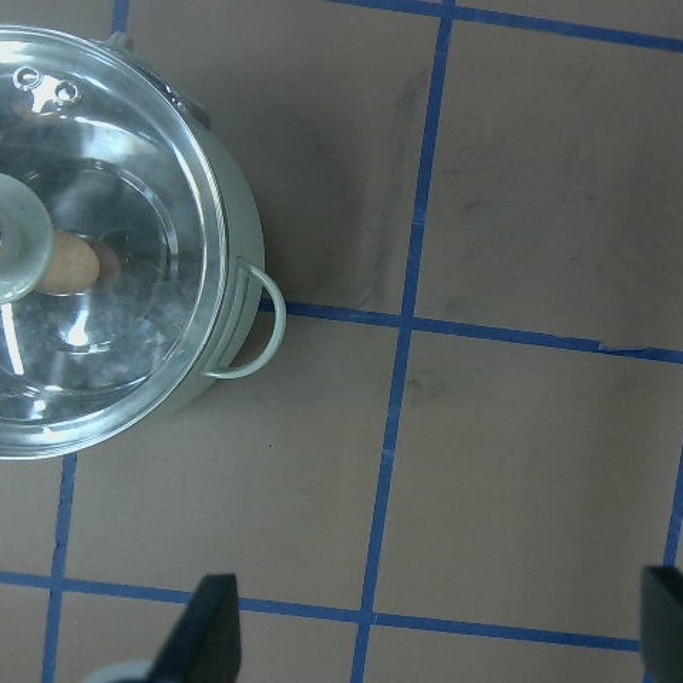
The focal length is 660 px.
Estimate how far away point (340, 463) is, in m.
0.514
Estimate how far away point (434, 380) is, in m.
0.512
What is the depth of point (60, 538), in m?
0.510
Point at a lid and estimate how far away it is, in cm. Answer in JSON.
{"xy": [57, 150], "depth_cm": 43.5}
